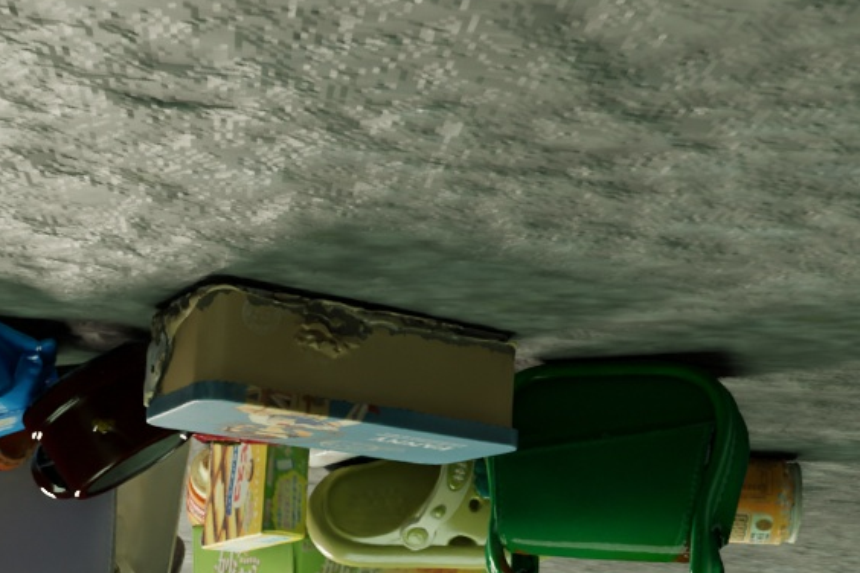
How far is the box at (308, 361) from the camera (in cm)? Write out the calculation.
Endpoints: (147, 347), (513, 399)
Actual span ≈ 17.7 cm
Span in pixels = √((513 − 147)² + (399 − 347)²) = 370 px
Focal length ≈ 1400 px
Depth = focal length × actual span ÷ span in pixels = 1400 × 17.7 ÷ 370 = 67.0 cm
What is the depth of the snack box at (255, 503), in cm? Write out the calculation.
Endpoints: (188, 494), (308, 494)
Actual span ≈ 7.9 cm
Span in pixels = 308 − 188 = 120 px
Depth = focal length × actual span ÷ span in pixels = 1400 × 7.9 ÷ 120 = 92.2 cm
